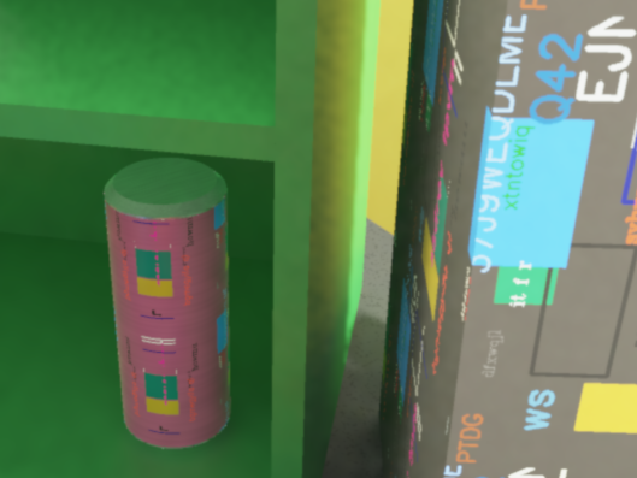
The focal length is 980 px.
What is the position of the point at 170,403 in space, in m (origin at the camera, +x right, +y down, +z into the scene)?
(-0.068, 0.076, 0.449)

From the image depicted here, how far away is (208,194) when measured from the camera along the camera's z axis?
16.17 inches

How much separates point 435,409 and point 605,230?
0.089 m

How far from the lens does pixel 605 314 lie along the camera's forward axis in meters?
0.251

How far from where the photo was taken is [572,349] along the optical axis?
25.6 centimetres

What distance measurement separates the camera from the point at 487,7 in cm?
23.4

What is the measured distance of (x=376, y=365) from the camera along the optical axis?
55.1 centimetres

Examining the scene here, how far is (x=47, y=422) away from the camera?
48.1 centimetres

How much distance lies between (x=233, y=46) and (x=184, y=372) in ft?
0.501

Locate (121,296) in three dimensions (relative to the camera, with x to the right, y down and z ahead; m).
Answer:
(-0.087, 0.026, 0.429)

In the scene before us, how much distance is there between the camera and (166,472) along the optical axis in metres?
0.454

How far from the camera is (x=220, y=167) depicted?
1.943ft
